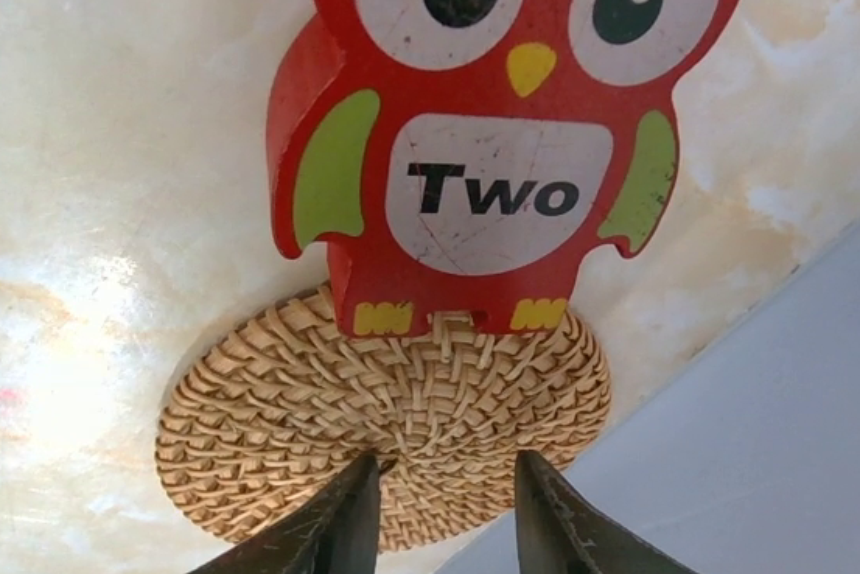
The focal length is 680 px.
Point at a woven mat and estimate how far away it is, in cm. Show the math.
Location: (255, 436)
Edges: (163, 405), (596, 435)
Span in the image = √((596 - 163)² + (435 - 405)²) = 434 px
Actual span ≈ 9.6 cm
Depth = focal length · actual span / span in the image = 680 · 9.6 / 434 = 15.0 cm
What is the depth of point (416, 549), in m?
0.206
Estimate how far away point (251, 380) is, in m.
0.125
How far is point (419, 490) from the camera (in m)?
0.163
